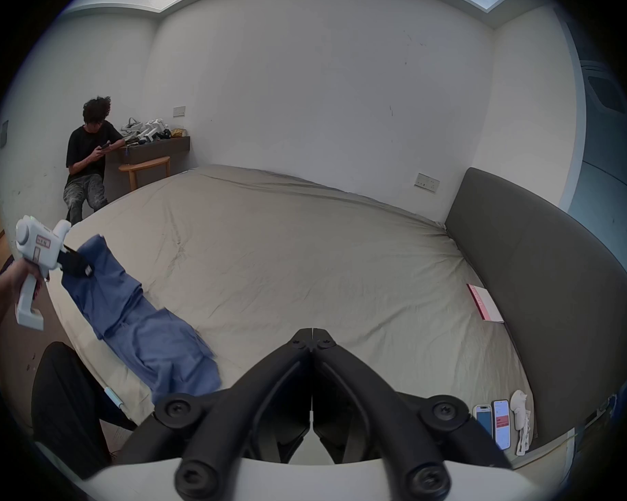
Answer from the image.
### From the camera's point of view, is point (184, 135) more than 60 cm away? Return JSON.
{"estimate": true}

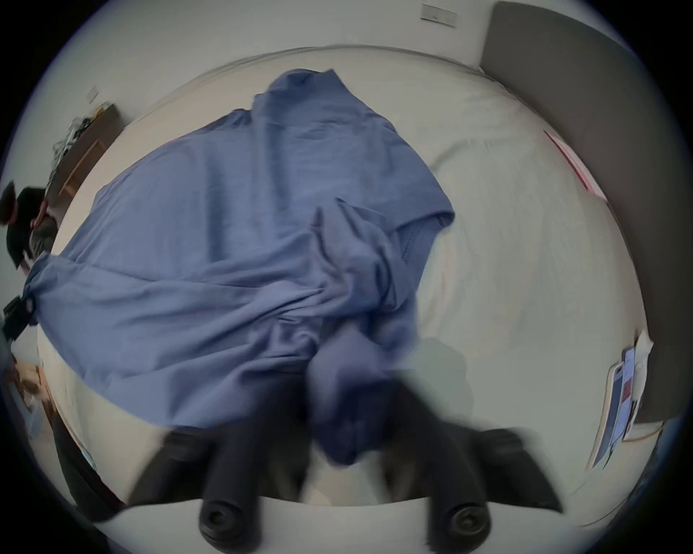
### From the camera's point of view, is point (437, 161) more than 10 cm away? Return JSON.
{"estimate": true}

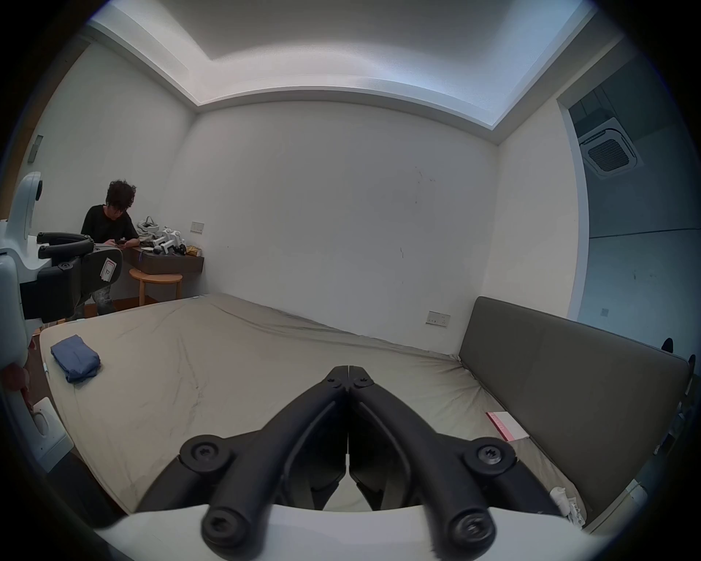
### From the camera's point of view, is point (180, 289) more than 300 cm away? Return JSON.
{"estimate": false}

